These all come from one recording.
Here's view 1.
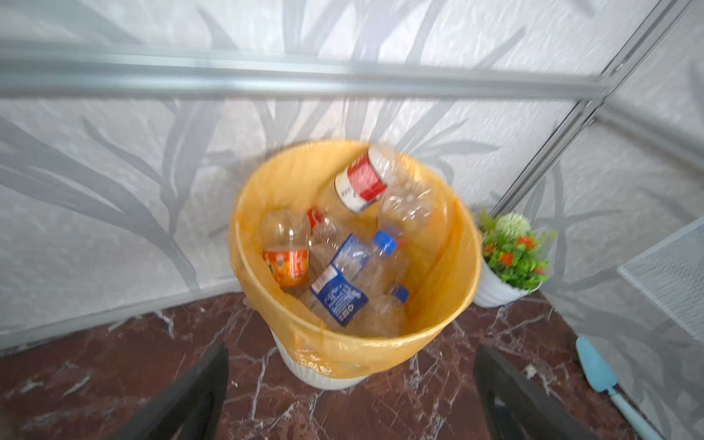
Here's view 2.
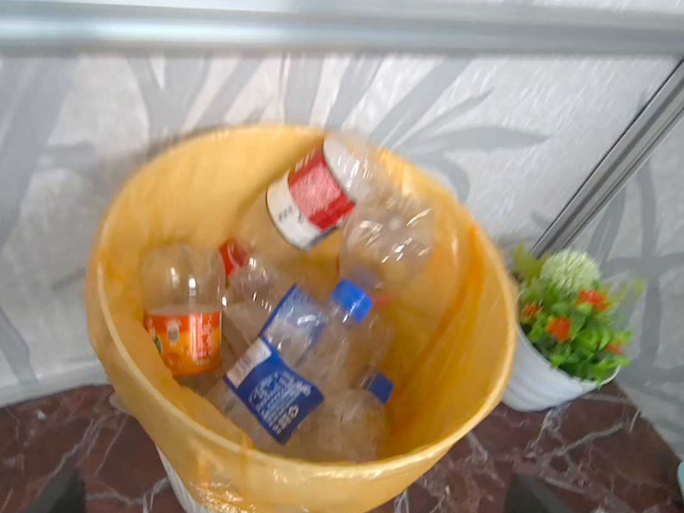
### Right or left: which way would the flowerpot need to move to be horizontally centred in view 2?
left

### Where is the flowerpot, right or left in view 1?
right

